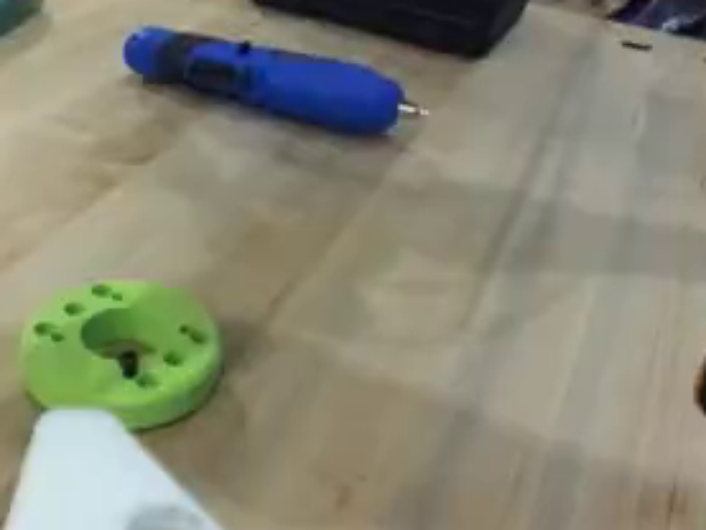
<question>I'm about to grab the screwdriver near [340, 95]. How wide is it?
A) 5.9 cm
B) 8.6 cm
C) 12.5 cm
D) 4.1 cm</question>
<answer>D</answer>
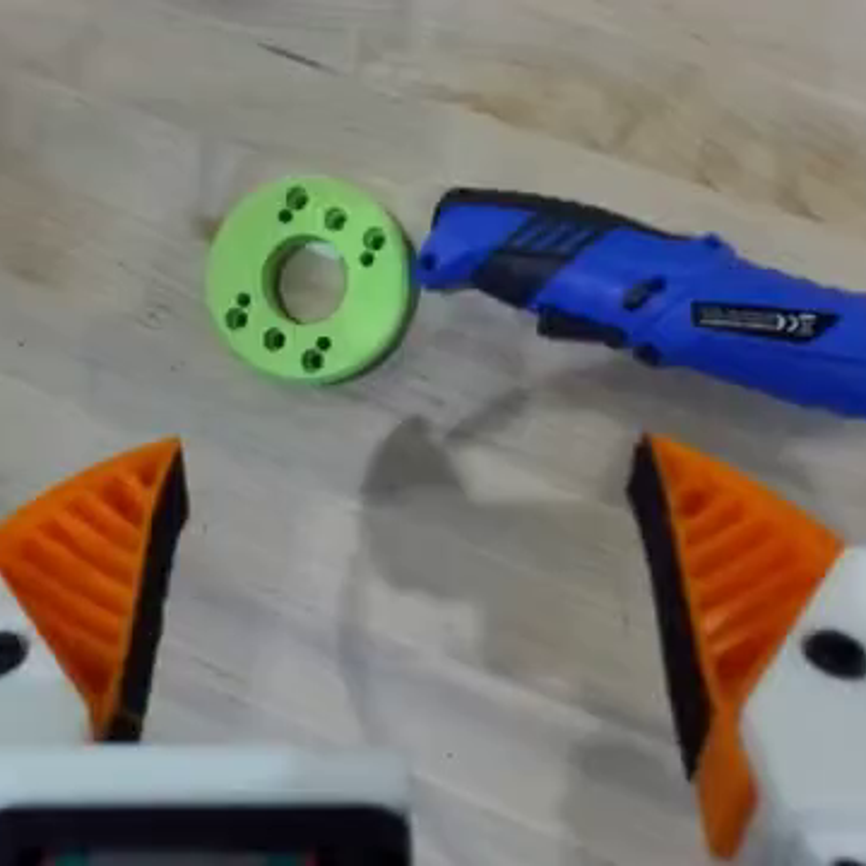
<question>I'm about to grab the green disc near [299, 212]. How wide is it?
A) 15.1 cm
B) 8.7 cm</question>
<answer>B</answer>
